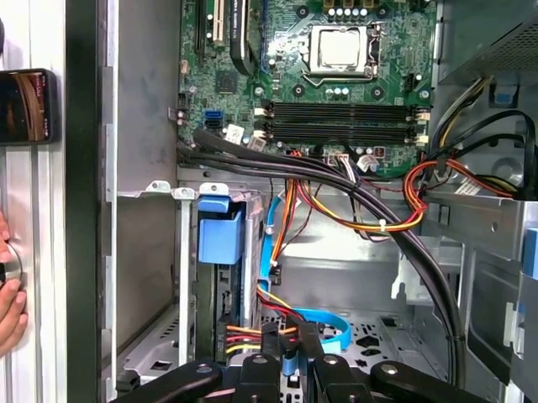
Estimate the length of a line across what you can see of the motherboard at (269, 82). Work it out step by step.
True size: about 24.4 cm
Endpoints: (180, 79), (431, 89)
Size in pixels = sqrt((431 - 180)^2 + (89 - 79)^2) = 251 px
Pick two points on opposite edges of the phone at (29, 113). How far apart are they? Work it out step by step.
True size: about 7.8 cm
Endpoints: (29, 70), (29, 143)
Size in pixels = 143 - 70 = 73 px
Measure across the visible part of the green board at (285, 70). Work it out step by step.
True size: about 23.9 cm
Endpoints: (182, 70), (431, 70)
Size in pixels = 431 - 182 = 249 px
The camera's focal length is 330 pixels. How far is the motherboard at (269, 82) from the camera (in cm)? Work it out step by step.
Depth = focal length * true size / size in pixels = 330 * 24.4 / 251 = 32.1 cm
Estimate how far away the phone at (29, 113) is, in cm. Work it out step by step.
Depth = focal length * true size / size in pixels = 330 * 7.8 / 73 = 35.3 cm
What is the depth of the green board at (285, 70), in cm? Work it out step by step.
Depth = focal length * true size / size in pixels = 330 * 23.9 / 249 = 31.7 cm
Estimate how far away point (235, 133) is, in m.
0.262
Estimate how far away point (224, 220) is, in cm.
19.6
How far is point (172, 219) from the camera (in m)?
0.348
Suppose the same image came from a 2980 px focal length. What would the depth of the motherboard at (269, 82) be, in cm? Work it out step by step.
Depth = focal length * true size / size in pixels = 2980 * 24.4 / 251 = 289.7 cm
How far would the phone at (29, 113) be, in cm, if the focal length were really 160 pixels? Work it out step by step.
Depth = focal length * true size / size in pixels = 160 * 7.8 / 73 = 17.1 cm
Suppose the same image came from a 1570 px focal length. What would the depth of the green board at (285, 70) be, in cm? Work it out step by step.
Depth = focal length * true size / size in pixels = 1570 * 23.9 / 249 = 150.7 cm
